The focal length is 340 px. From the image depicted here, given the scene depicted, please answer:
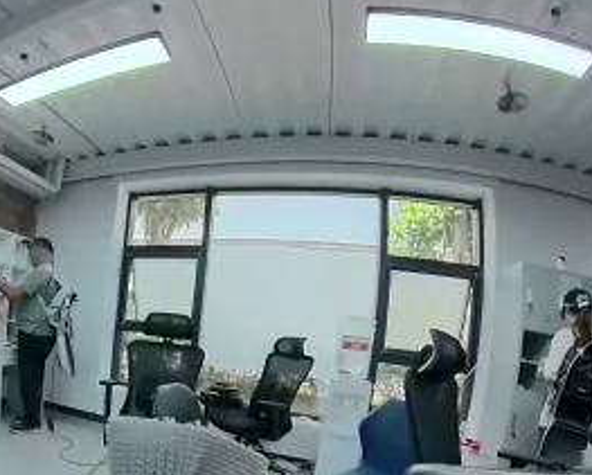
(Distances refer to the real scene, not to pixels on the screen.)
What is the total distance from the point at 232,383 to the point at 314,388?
0.747 metres

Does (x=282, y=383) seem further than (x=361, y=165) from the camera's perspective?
No

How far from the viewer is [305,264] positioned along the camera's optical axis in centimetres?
336.5

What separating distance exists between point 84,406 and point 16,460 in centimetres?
135.6

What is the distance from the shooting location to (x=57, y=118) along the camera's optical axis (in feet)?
8.662

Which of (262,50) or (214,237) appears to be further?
(214,237)

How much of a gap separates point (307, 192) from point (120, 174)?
74.82 inches

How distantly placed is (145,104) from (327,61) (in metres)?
1.421

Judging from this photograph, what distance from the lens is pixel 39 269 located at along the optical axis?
2.269 m

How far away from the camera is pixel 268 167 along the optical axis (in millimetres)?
3338

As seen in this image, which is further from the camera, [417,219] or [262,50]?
[417,219]

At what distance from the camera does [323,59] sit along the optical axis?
2.465 m

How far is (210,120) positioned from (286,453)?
2.944m

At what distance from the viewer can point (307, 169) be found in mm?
3323

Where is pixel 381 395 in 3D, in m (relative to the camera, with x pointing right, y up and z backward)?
(0.830, -1.311, -2.985)

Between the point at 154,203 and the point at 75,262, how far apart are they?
1.081 m

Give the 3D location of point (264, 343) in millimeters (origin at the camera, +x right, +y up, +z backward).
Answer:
(-252, -953, -3111)

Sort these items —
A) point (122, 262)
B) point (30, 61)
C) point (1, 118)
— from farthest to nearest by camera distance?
1. point (122, 262)
2. point (1, 118)
3. point (30, 61)

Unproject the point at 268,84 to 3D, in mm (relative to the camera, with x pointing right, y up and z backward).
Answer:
(-140, 1133, -2679)

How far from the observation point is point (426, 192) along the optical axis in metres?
3.517

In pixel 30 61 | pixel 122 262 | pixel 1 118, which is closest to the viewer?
pixel 30 61

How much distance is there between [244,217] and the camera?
11.557 ft

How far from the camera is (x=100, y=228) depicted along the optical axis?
323.9 cm
